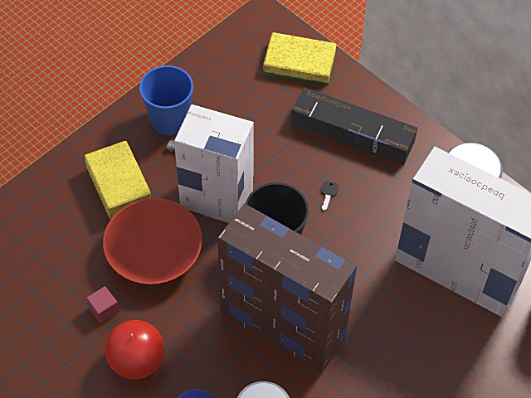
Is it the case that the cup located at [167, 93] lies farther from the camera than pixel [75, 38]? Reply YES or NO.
NO

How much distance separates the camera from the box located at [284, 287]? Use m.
1.39 metres

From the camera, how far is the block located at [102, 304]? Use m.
1.54 metres

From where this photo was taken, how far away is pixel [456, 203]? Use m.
1.42 metres

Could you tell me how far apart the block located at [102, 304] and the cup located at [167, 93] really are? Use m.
0.35 metres

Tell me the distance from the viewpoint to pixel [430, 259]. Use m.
1.56 metres

